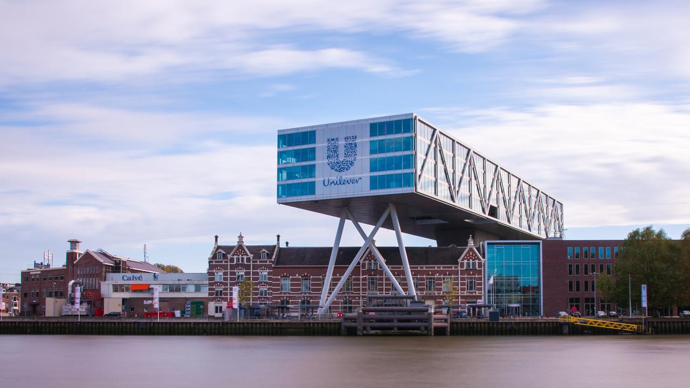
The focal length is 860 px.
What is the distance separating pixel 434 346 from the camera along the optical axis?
73312mm

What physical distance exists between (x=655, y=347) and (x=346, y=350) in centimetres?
2560

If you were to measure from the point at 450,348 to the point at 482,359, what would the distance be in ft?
33.7

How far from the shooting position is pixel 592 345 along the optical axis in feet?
245

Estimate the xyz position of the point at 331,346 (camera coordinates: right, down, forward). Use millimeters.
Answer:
(-1129, 13067, 73188)

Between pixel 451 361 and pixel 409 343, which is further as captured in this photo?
pixel 409 343

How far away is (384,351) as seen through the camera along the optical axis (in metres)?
67.1

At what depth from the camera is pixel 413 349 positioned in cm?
6919

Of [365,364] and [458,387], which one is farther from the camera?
[365,364]

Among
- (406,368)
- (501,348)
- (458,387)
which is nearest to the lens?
(458,387)

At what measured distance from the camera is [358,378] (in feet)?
161

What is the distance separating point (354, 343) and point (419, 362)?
20.9 metres

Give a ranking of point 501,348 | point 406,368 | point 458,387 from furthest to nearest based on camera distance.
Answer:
point 501,348
point 406,368
point 458,387

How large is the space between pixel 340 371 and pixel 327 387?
7.25 metres

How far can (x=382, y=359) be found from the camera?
60.3 m

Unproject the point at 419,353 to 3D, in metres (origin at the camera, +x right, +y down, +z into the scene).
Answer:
(5.64, 12.08, 64.69)

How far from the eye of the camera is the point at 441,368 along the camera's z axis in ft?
176

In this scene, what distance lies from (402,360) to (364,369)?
22.4 ft

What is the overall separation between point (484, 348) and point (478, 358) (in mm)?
10545

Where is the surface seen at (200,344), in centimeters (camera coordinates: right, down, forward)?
(-1343, 1393, 7944)

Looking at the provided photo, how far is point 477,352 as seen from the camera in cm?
6569

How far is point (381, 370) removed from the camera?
5284cm
